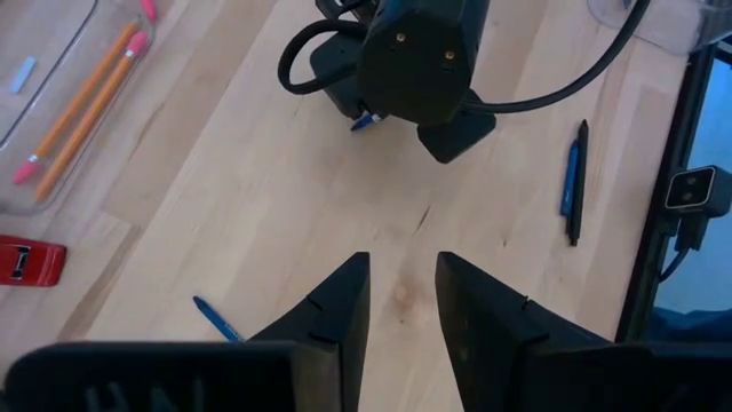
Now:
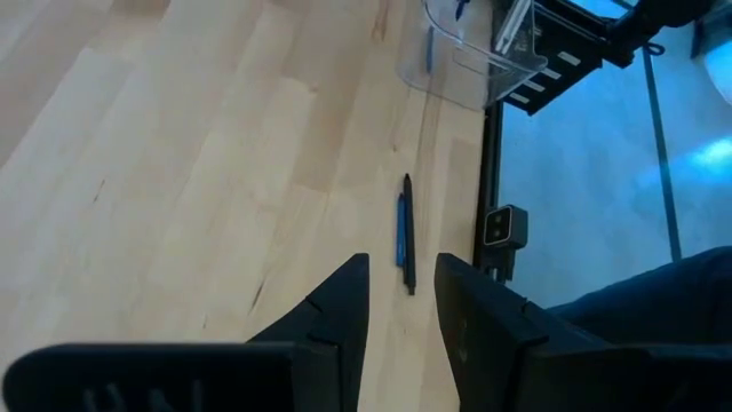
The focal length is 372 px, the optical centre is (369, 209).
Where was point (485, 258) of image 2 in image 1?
[663, 222]
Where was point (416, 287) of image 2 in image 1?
[580, 239]
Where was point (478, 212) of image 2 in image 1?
[661, 171]
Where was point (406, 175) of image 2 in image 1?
[583, 121]
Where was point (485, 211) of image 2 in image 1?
[671, 170]
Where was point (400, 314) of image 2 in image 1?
[557, 263]
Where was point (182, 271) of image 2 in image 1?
[360, 186]
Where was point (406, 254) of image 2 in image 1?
[572, 204]
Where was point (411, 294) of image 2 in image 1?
[572, 245]
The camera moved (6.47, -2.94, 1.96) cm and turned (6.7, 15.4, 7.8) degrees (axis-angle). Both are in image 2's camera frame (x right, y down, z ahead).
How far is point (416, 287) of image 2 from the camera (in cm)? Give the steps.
In image 1: (580, 239)
Lens distortion: small
Without the rotation = (580, 239) rotated by (-6.7, -15.4, -7.8) degrees = (469, 258)
Disparity in x = 469 - 416 = 53 px
Pixels from centre = 469 - 369 = 100 px
Depth = (focal length × move right - pixels from centre × move ahead) / disparity = (372 × 6.47 - 100 × 1.96) / 53 = (2406.84 - 196) / 53 = 2210.84 / 53 = 41.7 cm
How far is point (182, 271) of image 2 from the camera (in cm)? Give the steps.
In image 1: (360, 186)
Lens distortion: small
Without the rotation = (360, 186) rotated by (-6.7, -15.4, -7.8) degrees = (257, 238)
Disparity in x = 257 - 182 = 75 px
Pixels from centre = 257 - 369 = -112 px
Depth = (focal length × move right - pixels from centre × move ahead) / disparity = (372 × 6.47 - (-112) × 1.96) / 75 = (2406.84 - (-219.52)) / 75 = 2626.36 / 75 = 35.0 cm
